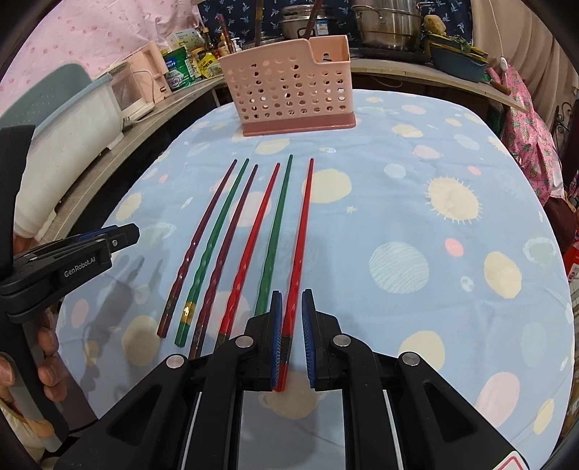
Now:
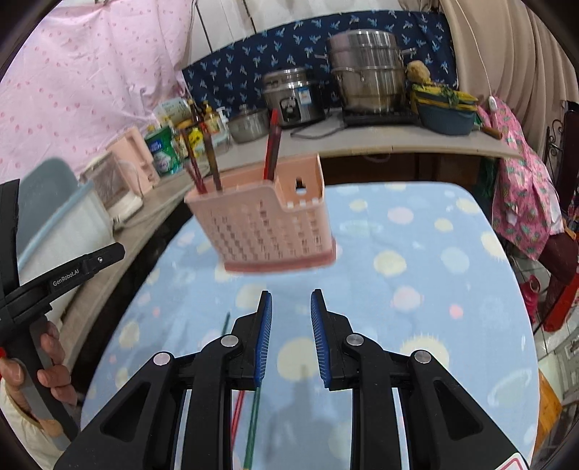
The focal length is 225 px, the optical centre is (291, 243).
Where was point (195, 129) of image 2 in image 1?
[209, 53]
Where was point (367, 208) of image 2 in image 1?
[382, 102]
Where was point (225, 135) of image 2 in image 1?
hidden
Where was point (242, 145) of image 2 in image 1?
hidden
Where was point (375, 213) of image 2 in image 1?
[390, 105]
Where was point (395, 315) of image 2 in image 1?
[418, 161]
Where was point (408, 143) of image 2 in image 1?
[419, 72]
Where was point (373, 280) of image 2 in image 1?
[393, 138]
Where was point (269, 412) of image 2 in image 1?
[292, 237]
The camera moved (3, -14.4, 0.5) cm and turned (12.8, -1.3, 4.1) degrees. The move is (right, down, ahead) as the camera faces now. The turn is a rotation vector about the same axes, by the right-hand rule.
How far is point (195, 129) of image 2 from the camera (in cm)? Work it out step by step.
Match in image 1: (209, 53)
Lens distortion: too large to triangulate
Estimated depth ≈ 91.4 cm
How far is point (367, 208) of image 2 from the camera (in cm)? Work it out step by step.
Match in image 1: (382, 102)
Lens distortion: too large to triangulate
Estimated depth ≈ 40.1 cm
